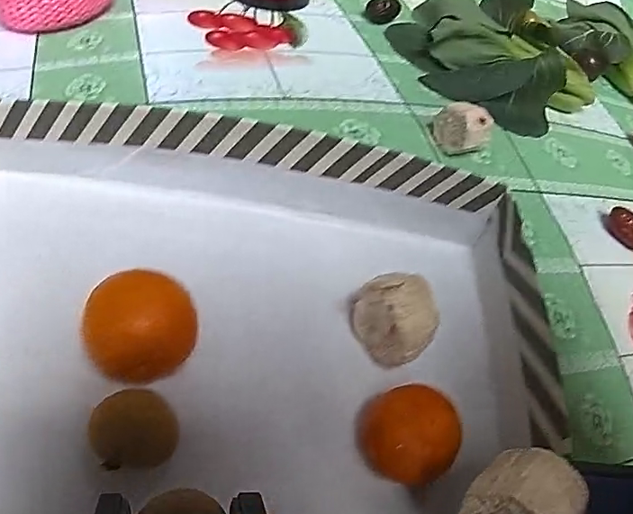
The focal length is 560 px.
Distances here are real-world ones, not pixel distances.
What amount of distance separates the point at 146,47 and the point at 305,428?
22.7 cm

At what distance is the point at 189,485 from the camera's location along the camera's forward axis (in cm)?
14.8

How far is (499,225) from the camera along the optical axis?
0.22 metres

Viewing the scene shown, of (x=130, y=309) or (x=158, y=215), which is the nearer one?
(x=130, y=309)

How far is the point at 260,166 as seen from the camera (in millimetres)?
208

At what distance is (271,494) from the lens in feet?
0.51

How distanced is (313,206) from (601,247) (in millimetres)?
166

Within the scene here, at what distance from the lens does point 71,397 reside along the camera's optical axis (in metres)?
0.15

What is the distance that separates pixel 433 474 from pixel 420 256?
0.10m

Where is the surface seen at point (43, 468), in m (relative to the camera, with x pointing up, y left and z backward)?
(-0.060, 0.078, -0.138)

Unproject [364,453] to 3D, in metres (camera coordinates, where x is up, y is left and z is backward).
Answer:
(-0.061, -0.017, -0.170)

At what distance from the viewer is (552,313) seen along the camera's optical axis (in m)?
0.24

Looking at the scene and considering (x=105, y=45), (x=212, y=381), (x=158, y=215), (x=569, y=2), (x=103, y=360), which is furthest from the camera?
(x=569, y=2)

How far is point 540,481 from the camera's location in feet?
0.36

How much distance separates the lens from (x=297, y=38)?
1.050 feet

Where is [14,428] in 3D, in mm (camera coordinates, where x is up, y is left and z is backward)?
(-50, 89, -142)

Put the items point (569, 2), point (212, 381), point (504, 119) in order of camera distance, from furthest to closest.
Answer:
point (569, 2), point (504, 119), point (212, 381)

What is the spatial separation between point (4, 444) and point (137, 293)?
0.06m

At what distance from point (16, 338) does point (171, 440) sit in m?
0.06

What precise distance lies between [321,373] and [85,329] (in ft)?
0.26

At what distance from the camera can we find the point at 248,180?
0.696ft

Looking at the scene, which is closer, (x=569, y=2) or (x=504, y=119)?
(x=504, y=119)
